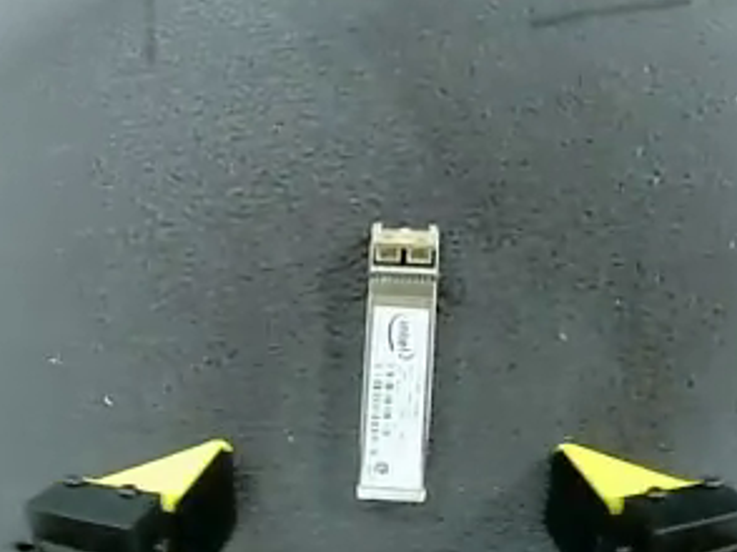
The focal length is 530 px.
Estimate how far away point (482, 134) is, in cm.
11.9
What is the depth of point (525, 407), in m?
0.108
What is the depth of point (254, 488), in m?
0.108
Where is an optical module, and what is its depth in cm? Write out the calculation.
Location: (394, 370)
Edges: (393, 500), (405, 229)
Apparent span = sqrt((405 - 393)^2 + (500 - 229)^2) = 271 px
Actual span: about 5.5 cm
Distance = focal length * actual span / apparent span = 530 * 5.5 / 271 = 10.8 cm
